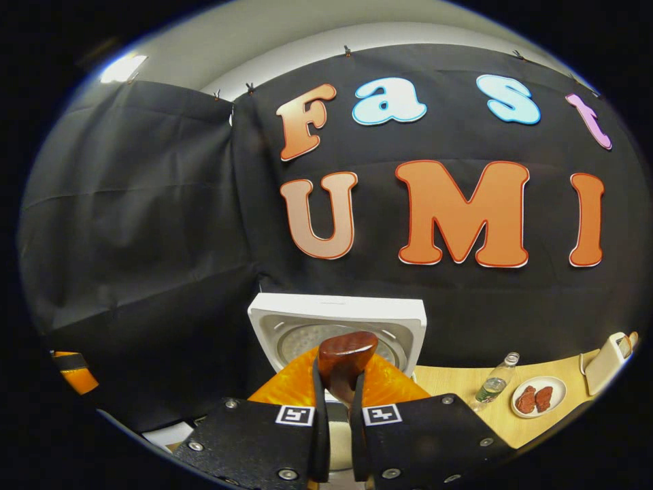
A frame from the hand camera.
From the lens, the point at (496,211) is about 0.420 meters away.
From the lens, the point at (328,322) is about 0.243 meters away.
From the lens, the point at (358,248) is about 0.656 meters away.
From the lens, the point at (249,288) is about 0.882 meters away.
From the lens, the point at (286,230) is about 0.848 meters away.
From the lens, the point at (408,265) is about 0.573 meters away.
